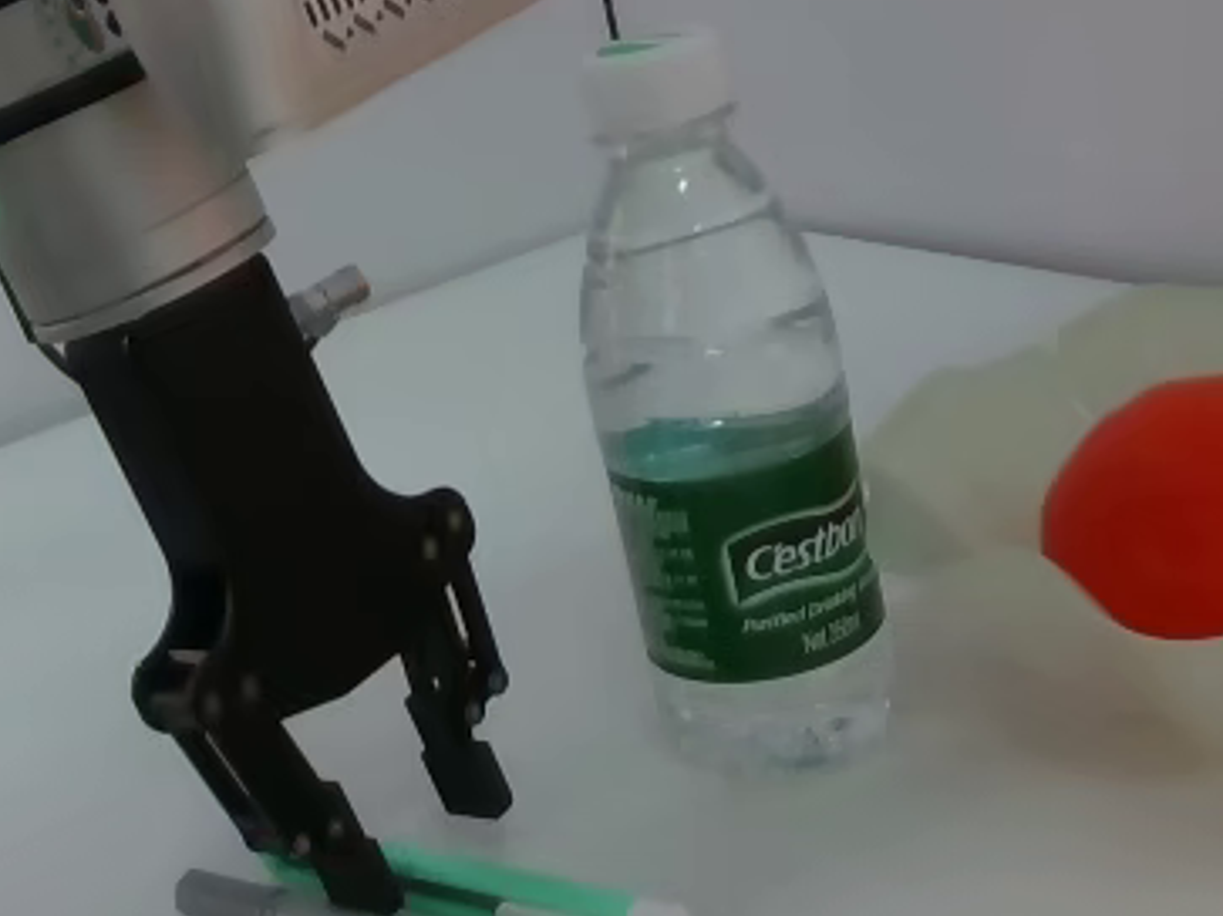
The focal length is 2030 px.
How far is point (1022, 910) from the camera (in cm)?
42.3
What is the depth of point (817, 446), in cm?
46.7
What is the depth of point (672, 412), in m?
0.467
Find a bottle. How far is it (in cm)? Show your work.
Location: (712, 368)
Opposite edges: (651, 41), (787, 766)
Span in the image = sqrt((787 - 651)^2 + (766 - 41)^2) = 738 px
Physical span: about 17.6 cm
Distance = focal length * physical span / span in the image = 2030 * 17.6 / 738 = 48.4 cm
